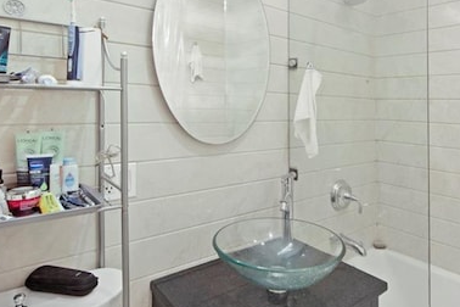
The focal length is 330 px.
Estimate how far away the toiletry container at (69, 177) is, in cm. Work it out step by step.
Edge pixels: (70, 157), (70, 192)
Real size ~ 9.8 cm
Size in pixels = 192 - 157 = 35 px
Depth = focal length * real size / size in pixels = 330 * 9.8 / 35 = 92.4 cm
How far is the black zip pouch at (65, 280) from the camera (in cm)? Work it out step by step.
Edge pixels: (27, 276), (97, 285)
Real size ~ 19.3 cm
Size in pixels = sqrt((97 - 27)**2 + (285 - 276)**2) = 71 px
Depth = focal length * real size / size in pixels = 330 * 19.3 / 71 = 89.7 cm
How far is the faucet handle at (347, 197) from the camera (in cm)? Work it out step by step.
Edge pixels: (330, 203), (363, 203)
Real size ~ 18.7 cm
Size in pixels = 363 - 330 = 33 px
Depth = focal length * real size / size in pixels = 330 * 18.7 / 33 = 187.0 cm
